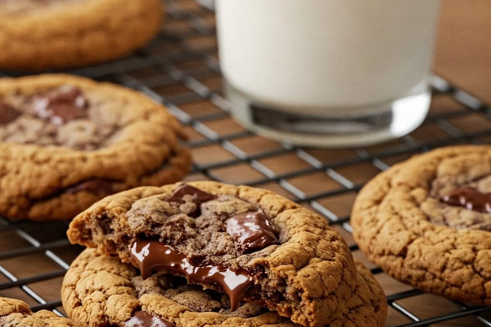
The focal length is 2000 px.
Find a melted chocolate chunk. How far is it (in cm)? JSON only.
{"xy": [188, 270], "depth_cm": 52.4}
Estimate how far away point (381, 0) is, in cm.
63.8
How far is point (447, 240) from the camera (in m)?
0.559
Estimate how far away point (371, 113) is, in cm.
65.9
